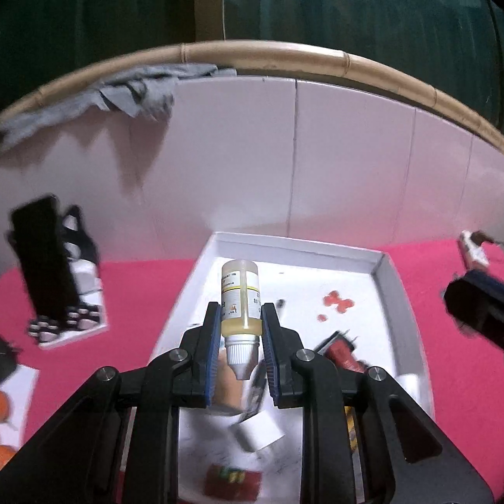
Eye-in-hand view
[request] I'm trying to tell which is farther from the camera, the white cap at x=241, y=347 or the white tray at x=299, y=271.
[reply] white tray
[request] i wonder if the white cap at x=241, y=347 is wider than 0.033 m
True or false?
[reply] False
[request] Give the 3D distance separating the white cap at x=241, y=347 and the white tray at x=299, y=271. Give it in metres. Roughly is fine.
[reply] 0.24
